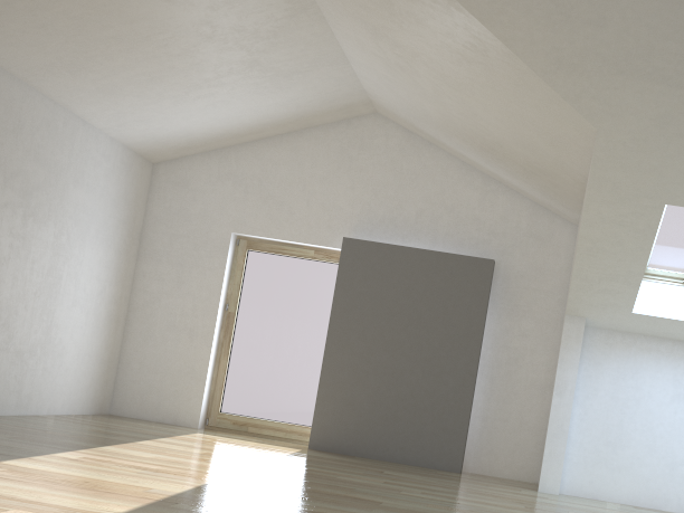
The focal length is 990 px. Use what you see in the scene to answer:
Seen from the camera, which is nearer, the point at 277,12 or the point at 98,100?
the point at 277,12

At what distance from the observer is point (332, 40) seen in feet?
29.5

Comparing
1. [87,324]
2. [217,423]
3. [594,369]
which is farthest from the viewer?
[217,423]

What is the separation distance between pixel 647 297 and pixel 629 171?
220 centimetres

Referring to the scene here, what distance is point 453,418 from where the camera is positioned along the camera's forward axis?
1008cm

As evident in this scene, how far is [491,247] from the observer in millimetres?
10584

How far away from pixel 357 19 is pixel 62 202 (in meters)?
3.41

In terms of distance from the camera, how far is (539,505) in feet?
25.6

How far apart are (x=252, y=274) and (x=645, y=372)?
448 cm

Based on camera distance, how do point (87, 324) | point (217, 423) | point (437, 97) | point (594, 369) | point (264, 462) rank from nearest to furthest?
point (264, 462), point (437, 97), point (594, 369), point (87, 324), point (217, 423)

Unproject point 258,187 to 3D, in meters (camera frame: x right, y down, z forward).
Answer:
(-0.88, -0.74, 11.19)

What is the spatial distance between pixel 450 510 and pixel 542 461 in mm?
2885

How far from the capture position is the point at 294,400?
11.0 metres

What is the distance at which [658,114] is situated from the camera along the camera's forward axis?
6.55 metres

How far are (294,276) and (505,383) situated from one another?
8.63 ft

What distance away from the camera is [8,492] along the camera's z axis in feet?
16.2

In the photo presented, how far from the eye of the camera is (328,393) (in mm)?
10378

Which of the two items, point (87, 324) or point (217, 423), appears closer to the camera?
point (87, 324)

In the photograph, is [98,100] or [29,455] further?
[98,100]

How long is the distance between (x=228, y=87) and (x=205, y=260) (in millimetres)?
2255

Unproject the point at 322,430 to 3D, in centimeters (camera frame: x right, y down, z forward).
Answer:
(-21, 181, 1033)

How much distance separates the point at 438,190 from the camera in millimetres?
10793

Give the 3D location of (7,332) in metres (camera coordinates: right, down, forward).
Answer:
(-2.82, 0.67, 8.99)
